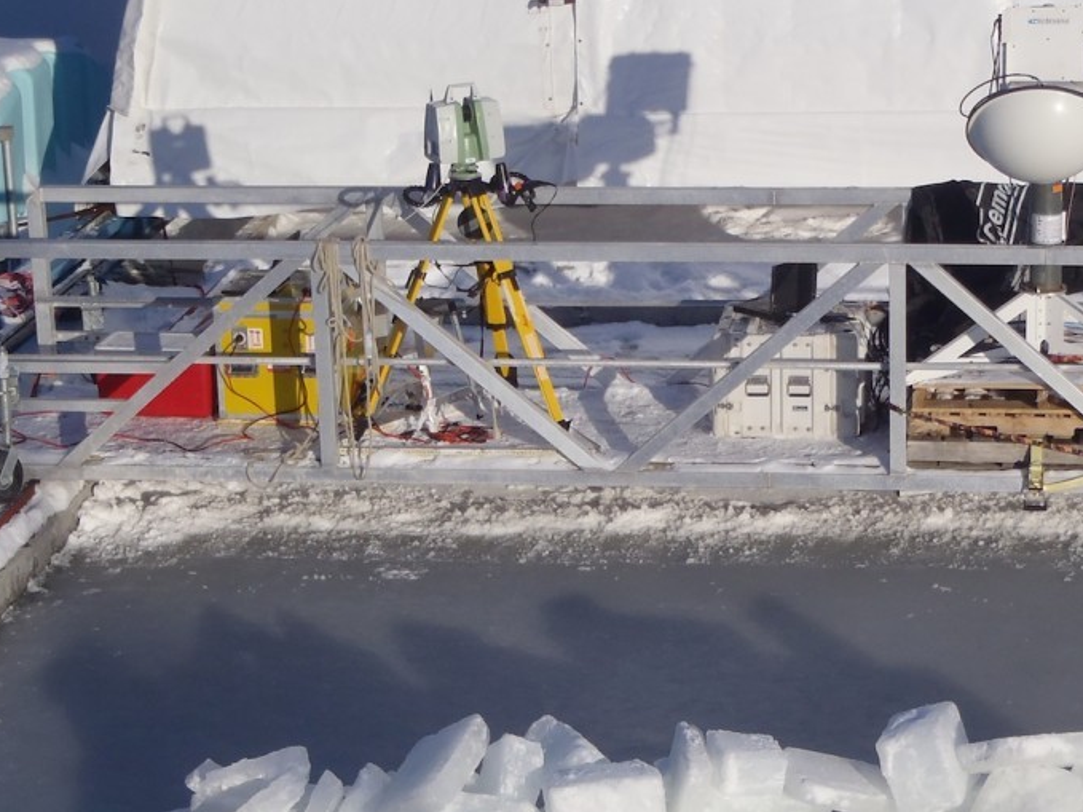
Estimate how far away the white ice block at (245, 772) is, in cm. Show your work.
Edge pixels: (186, 785), (308, 757)
Actual span ≈ 31.7 cm
Span in pixels = √((308 - 186)² + (785 - 757)²) = 125 px
Focal length ≈ 2160 px
Depth = focal length · actual span / span in pixels = 2160 · 31.7 / 125 = 547.8 cm
